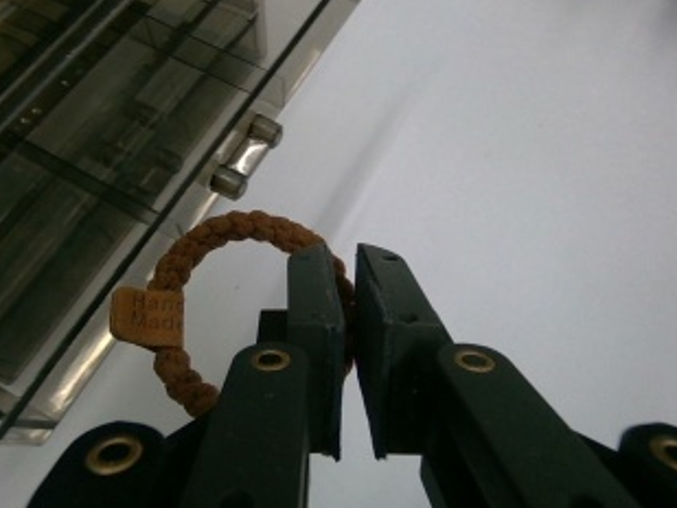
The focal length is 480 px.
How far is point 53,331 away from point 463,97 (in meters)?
0.268

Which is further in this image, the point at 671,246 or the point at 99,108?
the point at 671,246

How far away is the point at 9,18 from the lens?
256mm

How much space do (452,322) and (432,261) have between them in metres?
0.034

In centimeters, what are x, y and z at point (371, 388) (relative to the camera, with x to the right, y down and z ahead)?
(0.6, 2.4, 8.5)

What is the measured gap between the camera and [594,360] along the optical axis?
246mm

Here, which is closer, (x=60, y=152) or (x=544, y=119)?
(x=60, y=152)

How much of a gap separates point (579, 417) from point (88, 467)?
0.780ft

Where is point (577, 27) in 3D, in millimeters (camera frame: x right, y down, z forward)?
(161, -154, 335)

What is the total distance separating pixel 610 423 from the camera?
9.23 inches

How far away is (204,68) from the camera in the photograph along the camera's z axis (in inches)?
9.68

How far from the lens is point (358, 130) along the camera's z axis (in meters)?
0.287

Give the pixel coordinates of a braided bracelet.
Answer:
(213,287)

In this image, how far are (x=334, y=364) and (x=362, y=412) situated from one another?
6.21 inches

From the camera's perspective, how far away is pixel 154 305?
94 millimetres

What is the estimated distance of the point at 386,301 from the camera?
0.276 feet

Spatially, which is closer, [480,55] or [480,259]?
[480,259]

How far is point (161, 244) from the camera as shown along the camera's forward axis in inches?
5.89
